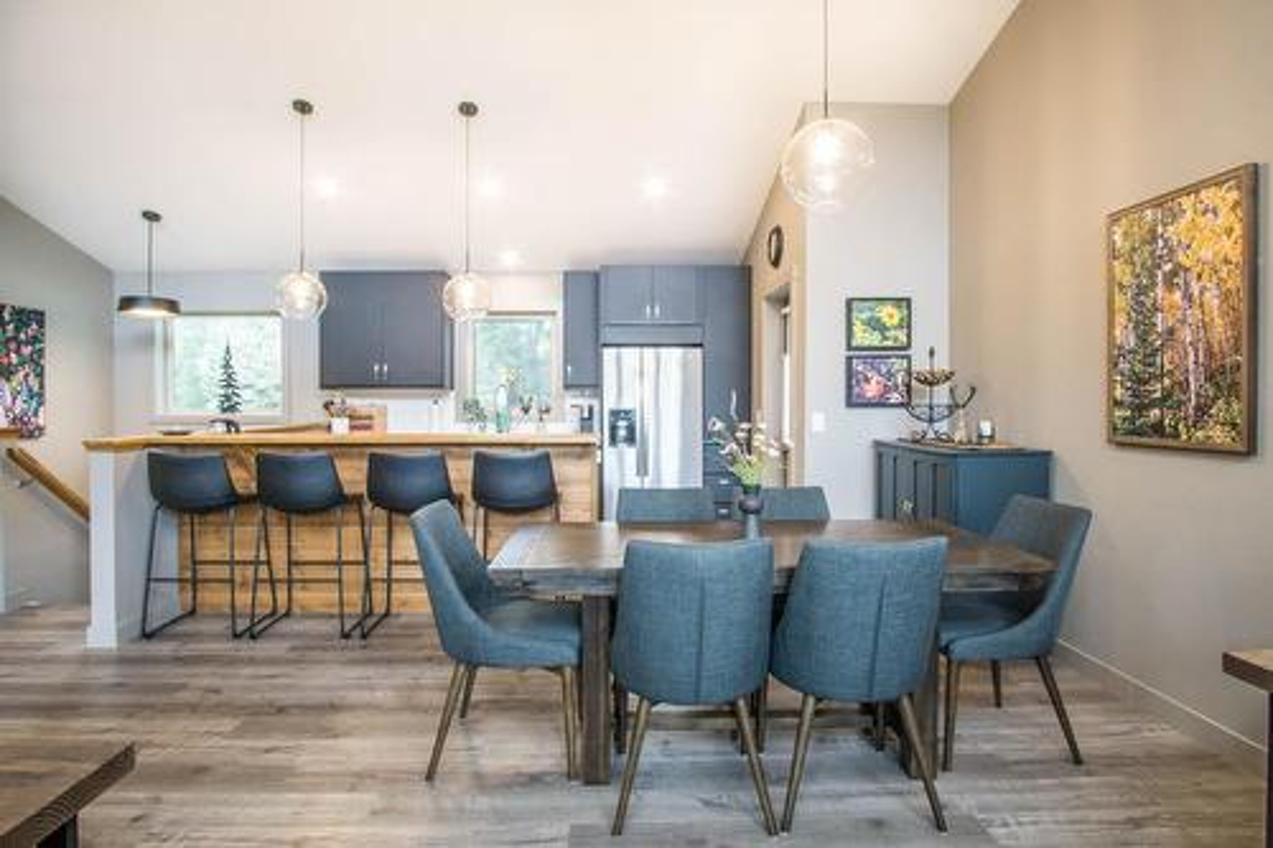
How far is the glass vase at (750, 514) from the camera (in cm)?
272.9
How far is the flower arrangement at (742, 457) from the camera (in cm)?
274.8
